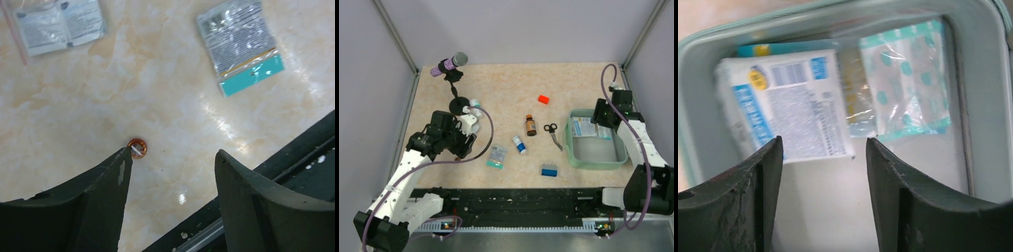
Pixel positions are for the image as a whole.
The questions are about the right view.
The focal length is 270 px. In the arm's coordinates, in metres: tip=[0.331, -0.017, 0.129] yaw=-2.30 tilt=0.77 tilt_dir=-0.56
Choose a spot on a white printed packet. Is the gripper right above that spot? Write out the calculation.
White printed packet: pixel (786, 104)
Where the gripper would land: (837, 123)
Offset right in the image ≈ -0.041 m
Offset up in the image ≈ 0.014 m
Image right, in the arm's axes = (cos(yaw), sin(yaw)) = (cos(-2.30), sin(-2.30)) = (-0.666, -0.746)
Image up, in the arm's axes = (-sin(yaw), cos(yaw)) = (0.746, -0.666)
Move = offset right × image right + offset up × image up = -0.041 × (-0.666, -0.746) + 0.014 × (0.746, -0.666) = (0.038, 0.021) m
New position = tip + move = (0.331, -0.017) + (0.038, 0.021) = (0.369, 0.004) m
Distance to move = √(0.038² + 0.021²) = 0.043 m
Lined up (within 0.02 m)? 0.043 ≥ 0.02, so no
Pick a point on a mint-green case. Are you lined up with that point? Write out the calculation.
Mint-green case: pixel (816, 7)
Where the gripper would land: (837, 123)
Offset right in the image ≈ -0.008 m
Offset up in the image ≈ 0.078 m
Image right, in the arm's axes = (cos(yaw), sin(yaw)) = (cos(-2.30), sin(-2.30)) = (-0.666, -0.746)
Image up, in the arm's axes = (-sin(yaw), cos(yaw)) = (0.746, -0.666)
Move = offset right × image right + offset up × image up = -0.008 × (-0.666, -0.746) + 0.078 × (0.746, -0.666) = (0.064, -0.046) m
New position = tip + move = (0.331, -0.017) + (0.064, -0.046) = (0.395, -0.063) m
Distance to move = √(0.064² + (-0.046)²) = 0.079 m
Lined up (within 0.02 m)? 0.079 ≥ 0.02, so no
